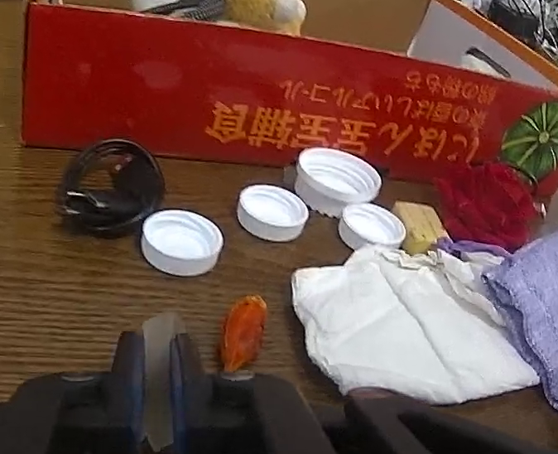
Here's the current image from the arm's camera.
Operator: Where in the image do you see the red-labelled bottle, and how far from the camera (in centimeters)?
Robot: Not found
Operator: Check whether the distance from the camera to the spot at (x=420, y=291) is below 40 centimeters.
Robot: Yes
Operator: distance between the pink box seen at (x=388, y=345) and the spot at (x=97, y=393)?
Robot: Not in this picture
Operator: is there a red cardboard box here
Robot: Yes
